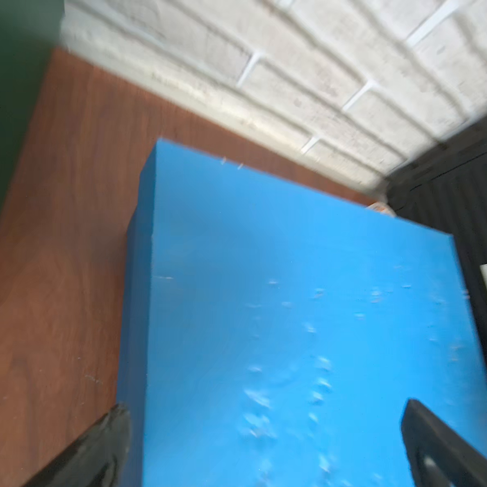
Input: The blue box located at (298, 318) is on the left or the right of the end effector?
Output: right
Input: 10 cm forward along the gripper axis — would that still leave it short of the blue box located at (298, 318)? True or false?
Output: false
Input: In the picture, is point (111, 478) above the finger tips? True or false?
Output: false
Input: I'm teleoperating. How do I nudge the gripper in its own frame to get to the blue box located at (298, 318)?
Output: right by 1.9 cm, then down by 3.1 cm, then forward by 8.1 cm
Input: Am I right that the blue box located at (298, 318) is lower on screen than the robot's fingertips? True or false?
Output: false
